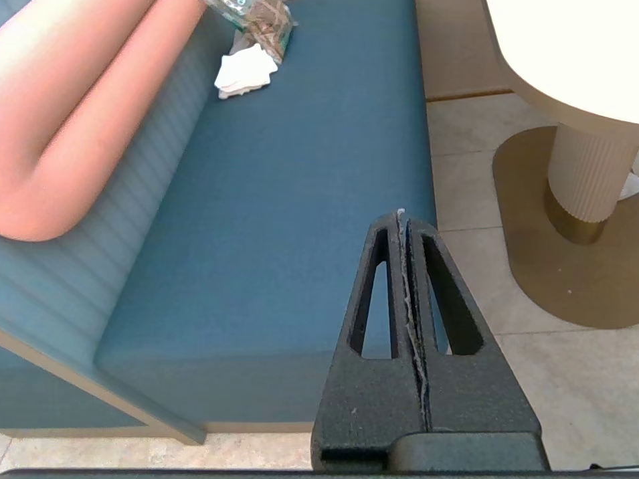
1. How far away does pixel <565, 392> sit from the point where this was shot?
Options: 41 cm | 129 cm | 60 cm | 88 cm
88 cm
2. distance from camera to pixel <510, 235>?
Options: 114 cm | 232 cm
114 cm
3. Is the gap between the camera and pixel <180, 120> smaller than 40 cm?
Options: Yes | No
No
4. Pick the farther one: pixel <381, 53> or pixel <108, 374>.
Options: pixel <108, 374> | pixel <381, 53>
pixel <381, 53>
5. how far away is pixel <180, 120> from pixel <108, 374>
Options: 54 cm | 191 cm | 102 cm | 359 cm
54 cm
